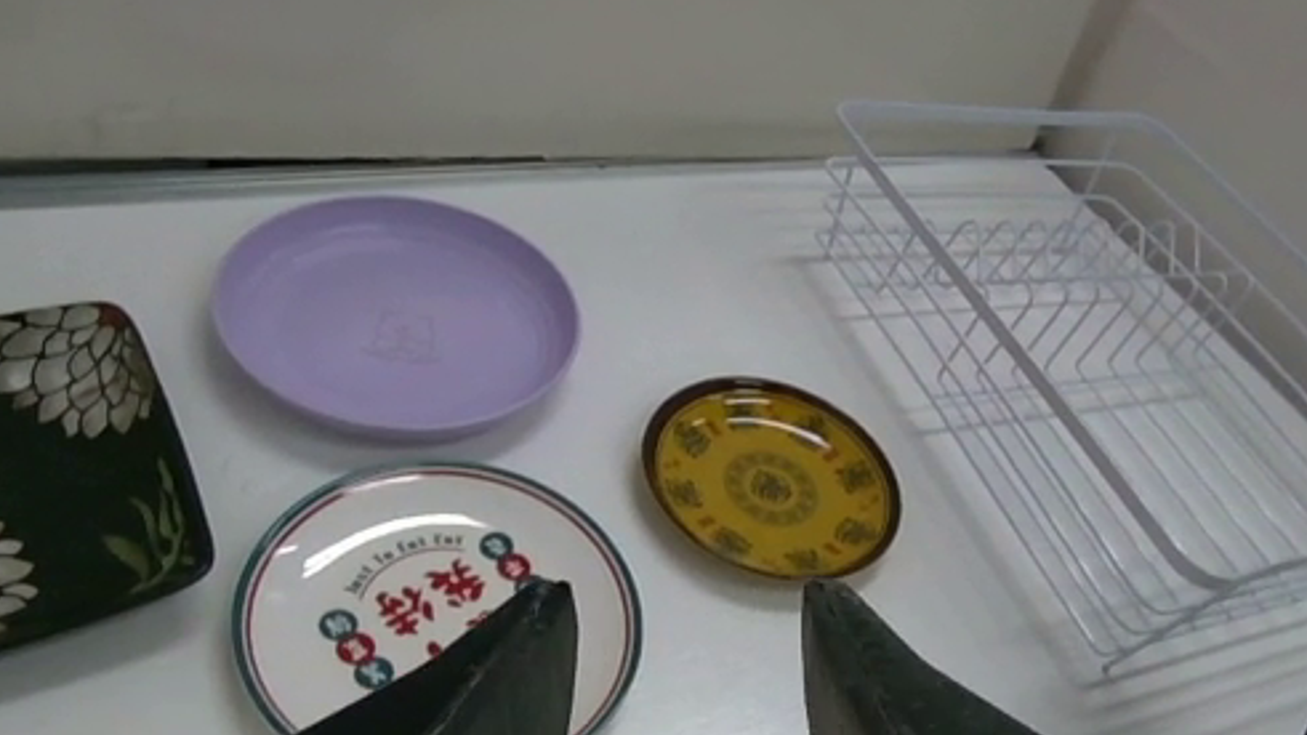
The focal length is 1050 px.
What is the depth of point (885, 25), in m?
0.832
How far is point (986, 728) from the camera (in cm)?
9.0
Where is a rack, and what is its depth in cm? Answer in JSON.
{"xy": [1084, 323], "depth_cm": 80.4}
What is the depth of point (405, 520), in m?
0.514
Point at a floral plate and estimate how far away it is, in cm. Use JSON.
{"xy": [33, 507], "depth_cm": 45.6}
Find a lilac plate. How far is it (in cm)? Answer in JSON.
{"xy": [392, 315], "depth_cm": 60.0}
